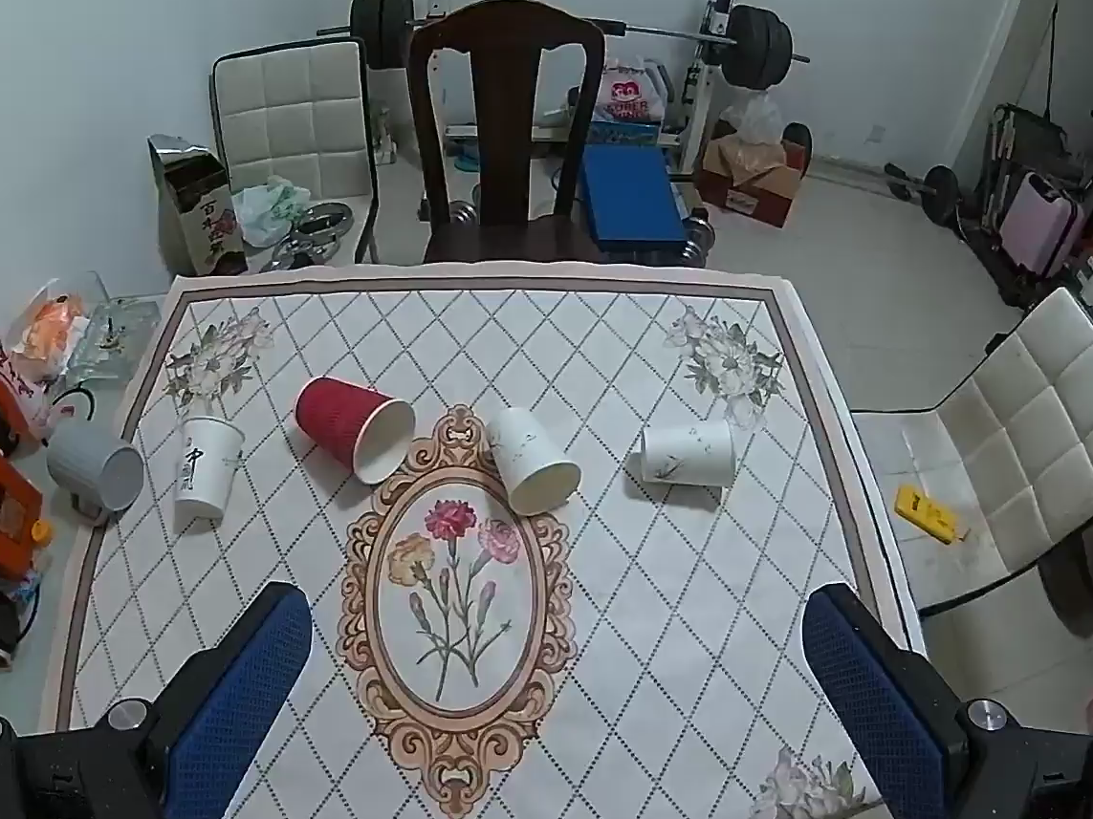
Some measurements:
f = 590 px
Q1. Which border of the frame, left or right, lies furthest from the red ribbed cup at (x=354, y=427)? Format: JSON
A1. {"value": "right"}

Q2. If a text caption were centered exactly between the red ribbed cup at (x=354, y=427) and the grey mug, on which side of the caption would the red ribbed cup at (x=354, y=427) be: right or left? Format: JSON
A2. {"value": "right"}

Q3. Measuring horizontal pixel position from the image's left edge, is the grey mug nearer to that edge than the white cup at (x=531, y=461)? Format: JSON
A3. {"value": "yes"}

